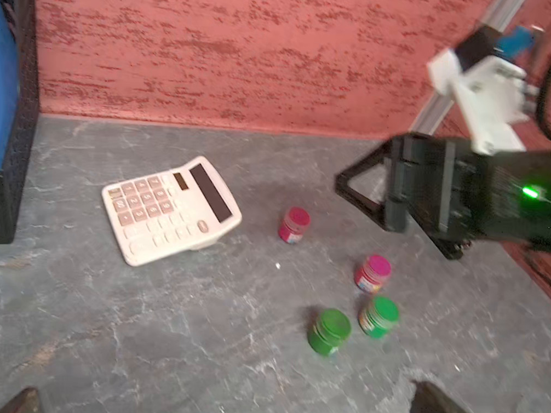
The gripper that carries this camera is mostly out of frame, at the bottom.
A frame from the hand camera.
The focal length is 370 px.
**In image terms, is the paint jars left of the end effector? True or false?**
False

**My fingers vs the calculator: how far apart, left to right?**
6.9 cm left

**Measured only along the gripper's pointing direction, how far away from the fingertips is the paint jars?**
30.7 cm

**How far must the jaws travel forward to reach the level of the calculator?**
33.3 cm

